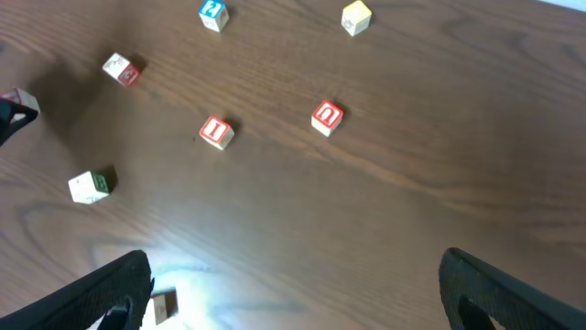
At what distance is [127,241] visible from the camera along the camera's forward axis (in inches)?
15.18

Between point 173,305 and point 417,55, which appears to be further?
point 417,55

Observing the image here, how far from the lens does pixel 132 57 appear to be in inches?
17.95

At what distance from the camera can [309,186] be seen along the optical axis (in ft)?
1.285

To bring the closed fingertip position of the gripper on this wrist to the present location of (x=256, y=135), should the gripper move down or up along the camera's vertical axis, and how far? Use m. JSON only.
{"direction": "up", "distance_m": 0.074}

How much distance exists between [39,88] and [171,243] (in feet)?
1.064

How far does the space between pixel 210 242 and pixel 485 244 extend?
1.126 feet

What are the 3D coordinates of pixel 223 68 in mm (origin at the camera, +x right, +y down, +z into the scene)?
(-99, -142, 443)

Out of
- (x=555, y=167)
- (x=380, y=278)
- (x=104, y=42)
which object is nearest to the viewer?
(x=380, y=278)

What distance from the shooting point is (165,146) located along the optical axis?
0.416 metres

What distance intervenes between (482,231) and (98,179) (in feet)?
1.631

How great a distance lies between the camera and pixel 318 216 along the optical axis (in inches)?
14.99

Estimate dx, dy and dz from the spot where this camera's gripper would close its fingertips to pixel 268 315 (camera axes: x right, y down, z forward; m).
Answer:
(-0.026, 0.148, 0.260)

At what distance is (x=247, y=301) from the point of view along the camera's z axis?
1.181ft

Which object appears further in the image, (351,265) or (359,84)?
(359,84)

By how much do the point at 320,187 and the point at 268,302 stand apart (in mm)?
156

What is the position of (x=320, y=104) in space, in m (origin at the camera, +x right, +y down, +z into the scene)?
(0.042, -0.082, 0.420)

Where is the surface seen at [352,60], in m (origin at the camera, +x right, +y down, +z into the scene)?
(0.092, -0.152, 0.436)

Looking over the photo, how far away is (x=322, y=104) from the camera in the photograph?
1.270 ft

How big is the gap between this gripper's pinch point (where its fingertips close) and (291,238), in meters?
0.287

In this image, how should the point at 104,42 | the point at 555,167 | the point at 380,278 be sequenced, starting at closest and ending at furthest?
the point at 380,278, the point at 555,167, the point at 104,42

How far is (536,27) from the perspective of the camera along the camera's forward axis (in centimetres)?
43.4

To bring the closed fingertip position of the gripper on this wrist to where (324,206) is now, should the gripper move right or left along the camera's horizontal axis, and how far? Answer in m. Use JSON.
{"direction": "right", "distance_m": 0.044}

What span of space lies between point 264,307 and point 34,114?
1.279 ft

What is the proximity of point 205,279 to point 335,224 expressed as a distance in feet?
0.579

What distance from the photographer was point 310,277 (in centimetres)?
36.3

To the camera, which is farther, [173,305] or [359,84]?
[359,84]
